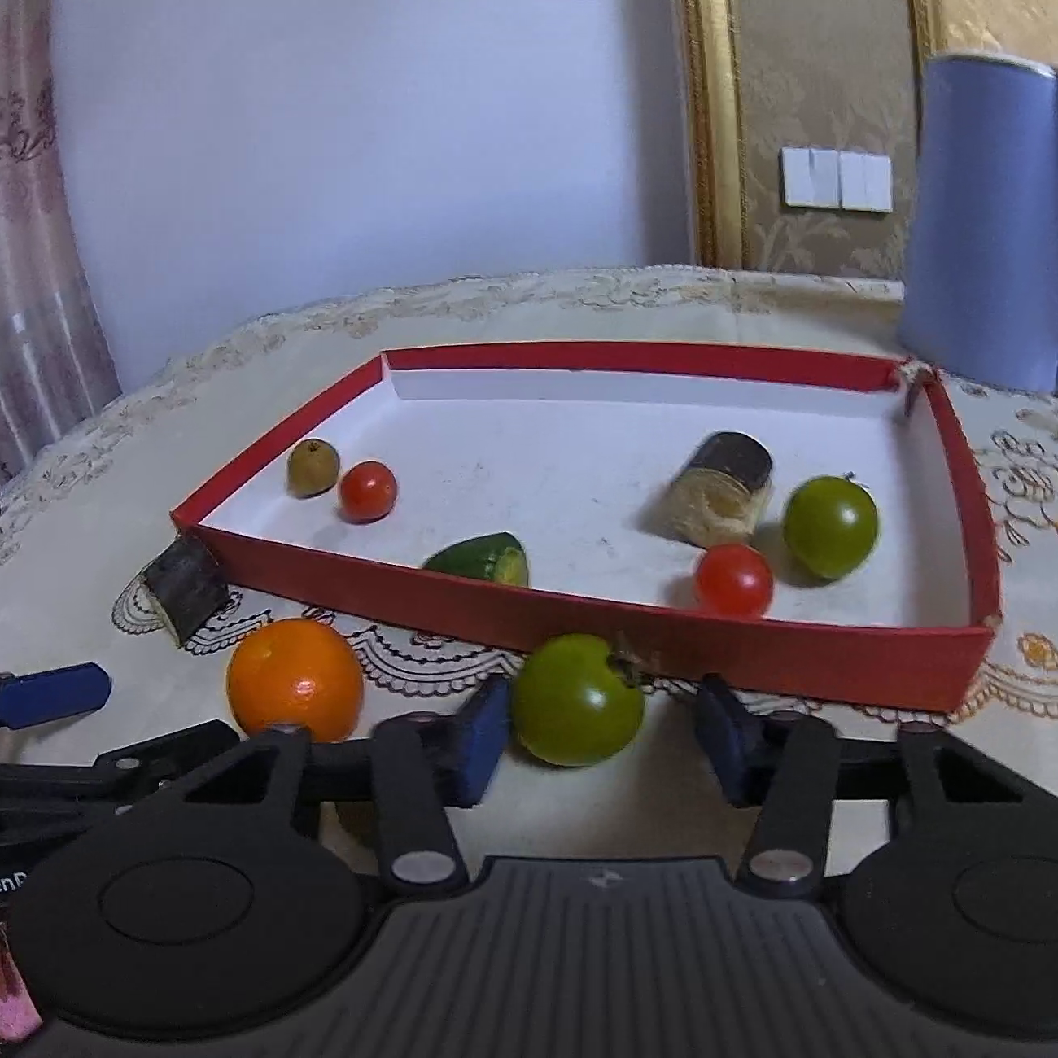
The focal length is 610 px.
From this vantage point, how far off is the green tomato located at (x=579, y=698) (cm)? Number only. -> 14.0
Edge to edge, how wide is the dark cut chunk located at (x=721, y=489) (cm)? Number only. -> 3.3
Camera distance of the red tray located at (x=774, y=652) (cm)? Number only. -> 15.1
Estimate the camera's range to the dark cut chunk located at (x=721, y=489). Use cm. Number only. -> 20.4
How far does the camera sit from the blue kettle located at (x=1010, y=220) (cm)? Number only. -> 27.0
